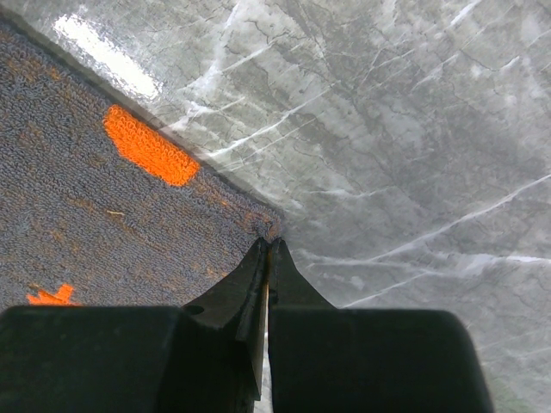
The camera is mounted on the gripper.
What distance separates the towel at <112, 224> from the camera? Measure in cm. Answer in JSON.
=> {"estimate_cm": 14.7}
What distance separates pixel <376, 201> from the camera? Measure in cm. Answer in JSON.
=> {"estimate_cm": 14.1}
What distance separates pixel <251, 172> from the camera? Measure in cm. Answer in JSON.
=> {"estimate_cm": 13.5}
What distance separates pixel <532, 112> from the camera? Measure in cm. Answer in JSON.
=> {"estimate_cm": 12.2}
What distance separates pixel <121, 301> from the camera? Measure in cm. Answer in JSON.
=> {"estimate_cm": 17.0}
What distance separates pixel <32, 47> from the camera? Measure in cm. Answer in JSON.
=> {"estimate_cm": 11.4}
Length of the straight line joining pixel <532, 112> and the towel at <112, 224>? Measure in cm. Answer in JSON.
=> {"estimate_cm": 17.2}
